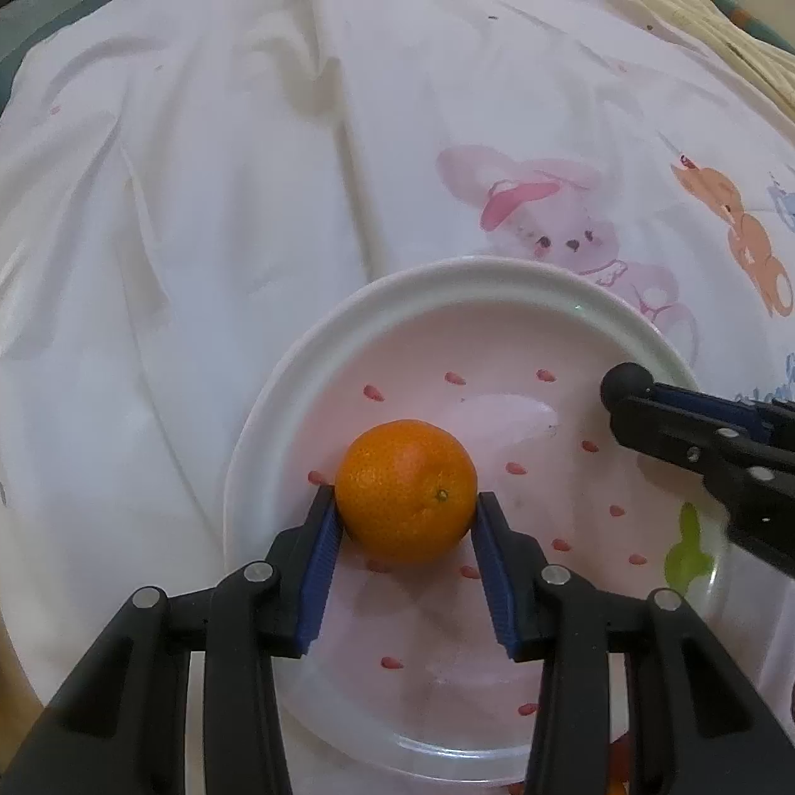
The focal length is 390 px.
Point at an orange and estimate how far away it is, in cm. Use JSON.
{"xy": [404, 488], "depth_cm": 10.3}
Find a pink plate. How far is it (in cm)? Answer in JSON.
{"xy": [498, 352], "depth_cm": 15.1}
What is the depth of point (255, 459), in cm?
11.5
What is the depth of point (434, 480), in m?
0.106
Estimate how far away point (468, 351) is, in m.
0.149
